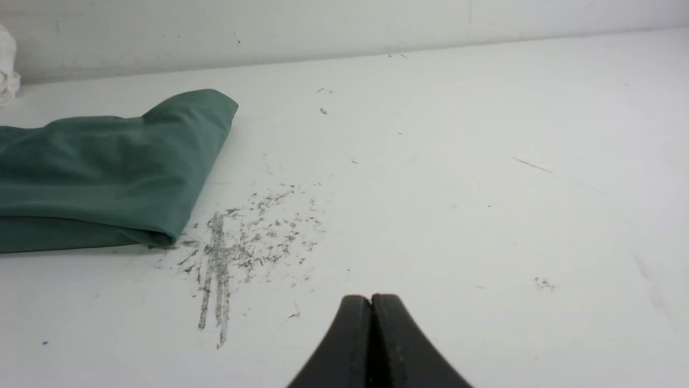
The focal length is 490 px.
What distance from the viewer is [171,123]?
46.6cm

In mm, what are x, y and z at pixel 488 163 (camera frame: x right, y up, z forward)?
(134, 28, 455)

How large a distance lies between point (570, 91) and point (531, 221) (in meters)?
0.273

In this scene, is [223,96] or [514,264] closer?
[514,264]

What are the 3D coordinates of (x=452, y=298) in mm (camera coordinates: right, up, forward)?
(70, -68, 317)

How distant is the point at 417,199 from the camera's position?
0.416m

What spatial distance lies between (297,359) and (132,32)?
642 millimetres

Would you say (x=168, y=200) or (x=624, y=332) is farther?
(x=168, y=200)

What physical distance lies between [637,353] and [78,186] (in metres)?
0.434

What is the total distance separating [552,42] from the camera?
0.731m

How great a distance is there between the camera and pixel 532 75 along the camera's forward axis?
0.631m

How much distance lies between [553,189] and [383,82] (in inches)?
12.11

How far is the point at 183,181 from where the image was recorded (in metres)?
0.407

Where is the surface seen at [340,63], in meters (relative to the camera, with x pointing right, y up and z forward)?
(-0.005, 0.194, 0.733)

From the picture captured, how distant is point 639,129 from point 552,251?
0.227 m

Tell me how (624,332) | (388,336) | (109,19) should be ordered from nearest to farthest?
(388,336), (624,332), (109,19)

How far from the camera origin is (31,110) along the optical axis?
0.668 m

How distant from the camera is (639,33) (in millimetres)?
732

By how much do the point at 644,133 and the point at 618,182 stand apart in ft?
0.338

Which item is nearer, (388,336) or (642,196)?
(388,336)

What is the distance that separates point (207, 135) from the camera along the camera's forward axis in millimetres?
474

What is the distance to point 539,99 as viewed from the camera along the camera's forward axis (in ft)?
1.858

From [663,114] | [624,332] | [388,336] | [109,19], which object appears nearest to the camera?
[388,336]
